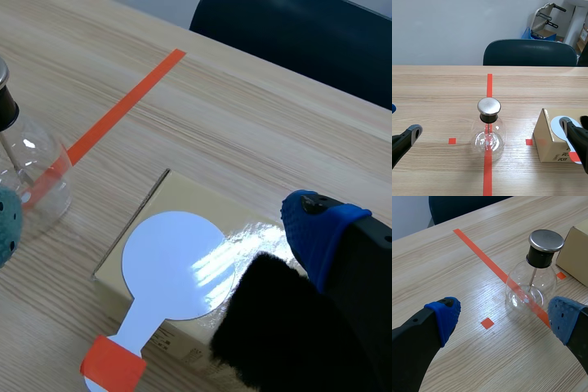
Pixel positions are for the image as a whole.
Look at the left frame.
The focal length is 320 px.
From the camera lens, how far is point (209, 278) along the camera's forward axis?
196mm

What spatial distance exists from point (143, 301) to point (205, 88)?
1.143 ft

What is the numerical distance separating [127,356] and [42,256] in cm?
17.5

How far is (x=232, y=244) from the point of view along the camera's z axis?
0.210 meters

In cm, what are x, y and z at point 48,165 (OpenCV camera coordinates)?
(-13.1, -2.6, 27.7)

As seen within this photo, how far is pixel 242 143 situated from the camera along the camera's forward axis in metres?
0.405

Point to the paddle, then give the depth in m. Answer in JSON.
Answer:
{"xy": [177, 265], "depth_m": 0.198}

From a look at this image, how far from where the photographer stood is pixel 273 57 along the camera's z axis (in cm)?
53.4

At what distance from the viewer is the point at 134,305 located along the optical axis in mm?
182

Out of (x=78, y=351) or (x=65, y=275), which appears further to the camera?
(x=65, y=275)

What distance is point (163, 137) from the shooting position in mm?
395

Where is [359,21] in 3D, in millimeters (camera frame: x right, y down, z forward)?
(252, -269, 495)

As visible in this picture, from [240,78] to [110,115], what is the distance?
20.3 cm

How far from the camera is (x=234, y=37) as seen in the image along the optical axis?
0.542 meters

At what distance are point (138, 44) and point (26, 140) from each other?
31.1 cm

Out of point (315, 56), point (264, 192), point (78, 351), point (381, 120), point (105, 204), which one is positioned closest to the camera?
point (78, 351)

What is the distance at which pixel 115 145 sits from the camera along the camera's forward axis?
379 millimetres

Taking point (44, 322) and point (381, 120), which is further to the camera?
point (381, 120)
